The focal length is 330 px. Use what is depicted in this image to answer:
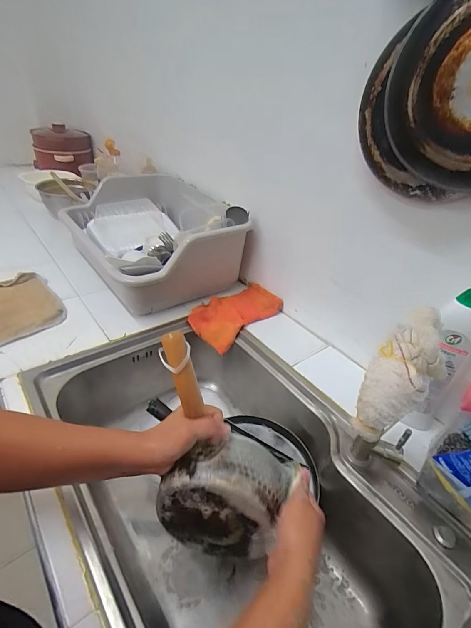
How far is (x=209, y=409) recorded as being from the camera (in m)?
0.393

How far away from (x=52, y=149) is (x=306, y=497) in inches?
69.41

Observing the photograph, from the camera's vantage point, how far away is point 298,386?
25.54 inches

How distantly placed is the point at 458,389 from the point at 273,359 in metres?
0.320

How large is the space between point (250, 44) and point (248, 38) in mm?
13

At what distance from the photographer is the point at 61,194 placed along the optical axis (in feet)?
3.590

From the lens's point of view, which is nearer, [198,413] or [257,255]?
[198,413]

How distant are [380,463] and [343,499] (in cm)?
8.5

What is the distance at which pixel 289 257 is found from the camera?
81.3 centimetres

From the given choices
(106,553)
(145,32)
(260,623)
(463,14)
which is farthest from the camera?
(145,32)

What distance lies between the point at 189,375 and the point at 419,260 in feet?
1.387

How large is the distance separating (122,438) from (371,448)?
0.361m

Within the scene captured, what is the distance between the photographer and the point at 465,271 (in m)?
0.484

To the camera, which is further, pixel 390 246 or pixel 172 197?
pixel 172 197

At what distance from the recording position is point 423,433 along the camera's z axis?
0.571m

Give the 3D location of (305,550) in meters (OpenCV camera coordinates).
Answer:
(0.070, 0.237, 0.332)

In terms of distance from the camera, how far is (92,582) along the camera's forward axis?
0.365 meters

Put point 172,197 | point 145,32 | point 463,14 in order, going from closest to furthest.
point 463,14 < point 145,32 < point 172,197

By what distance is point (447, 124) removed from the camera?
0.375m

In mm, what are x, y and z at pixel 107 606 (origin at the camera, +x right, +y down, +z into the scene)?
(-134, 308, 349)

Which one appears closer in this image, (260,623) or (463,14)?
(260,623)

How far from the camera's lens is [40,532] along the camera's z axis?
1.311 ft

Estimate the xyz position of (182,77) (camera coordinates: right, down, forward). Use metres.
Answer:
(-0.111, -0.497, 0.698)
